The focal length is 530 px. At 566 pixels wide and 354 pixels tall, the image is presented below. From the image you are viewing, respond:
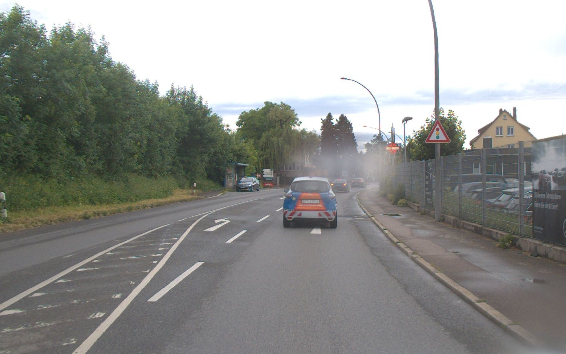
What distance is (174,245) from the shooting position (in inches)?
463

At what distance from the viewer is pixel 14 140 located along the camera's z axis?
18.7 m

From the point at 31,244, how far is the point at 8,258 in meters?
2.23

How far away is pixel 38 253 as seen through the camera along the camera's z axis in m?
10.9

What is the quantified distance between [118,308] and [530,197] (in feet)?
26.7

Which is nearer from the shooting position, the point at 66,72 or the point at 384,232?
the point at 384,232

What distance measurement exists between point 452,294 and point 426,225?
9261 mm

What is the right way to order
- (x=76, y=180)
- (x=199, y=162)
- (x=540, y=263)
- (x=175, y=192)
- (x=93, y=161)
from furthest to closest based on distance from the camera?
(x=199, y=162) > (x=175, y=192) > (x=93, y=161) > (x=76, y=180) > (x=540, y=263)

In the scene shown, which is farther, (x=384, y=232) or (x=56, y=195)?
(x=56, y=195)

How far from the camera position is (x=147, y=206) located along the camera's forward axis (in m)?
26.3

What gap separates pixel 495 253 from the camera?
10.2m

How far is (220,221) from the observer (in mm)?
18336

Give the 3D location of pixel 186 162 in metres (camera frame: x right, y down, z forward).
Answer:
(-8.61, -1.26, 47.83)

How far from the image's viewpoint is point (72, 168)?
25235mm

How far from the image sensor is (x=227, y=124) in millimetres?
62418

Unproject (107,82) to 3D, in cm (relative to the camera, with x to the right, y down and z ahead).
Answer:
(-949, -489, 2924)

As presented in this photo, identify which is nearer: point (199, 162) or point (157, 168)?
point (157, 168)

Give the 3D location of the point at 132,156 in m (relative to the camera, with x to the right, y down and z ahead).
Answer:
(-9.73, -1.25, 34.71)

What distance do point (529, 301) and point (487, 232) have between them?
23.0 ft

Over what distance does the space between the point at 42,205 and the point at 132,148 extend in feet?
31.8

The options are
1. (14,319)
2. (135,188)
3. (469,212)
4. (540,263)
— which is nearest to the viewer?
(14,319)

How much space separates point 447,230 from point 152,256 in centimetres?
841

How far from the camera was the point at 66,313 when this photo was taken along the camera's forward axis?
6013 millimetres
